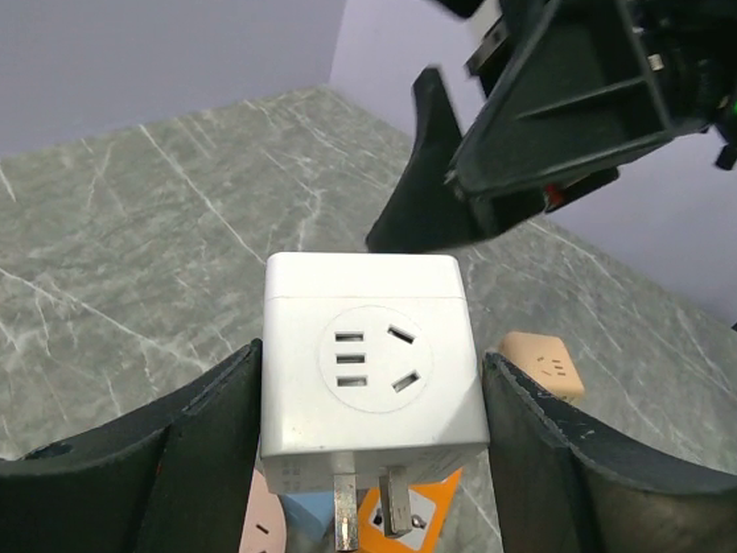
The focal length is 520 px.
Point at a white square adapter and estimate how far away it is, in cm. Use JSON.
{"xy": [371, 390], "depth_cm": 13.1}
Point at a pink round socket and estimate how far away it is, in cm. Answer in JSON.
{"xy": [263, 535], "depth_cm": 27.4}
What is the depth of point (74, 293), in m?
0.38
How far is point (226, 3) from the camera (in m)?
0.58
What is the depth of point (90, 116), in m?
0.52
